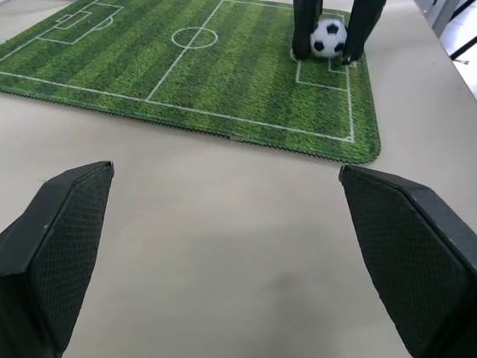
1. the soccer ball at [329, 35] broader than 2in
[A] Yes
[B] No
B
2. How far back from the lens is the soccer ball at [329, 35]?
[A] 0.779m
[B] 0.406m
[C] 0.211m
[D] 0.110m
C
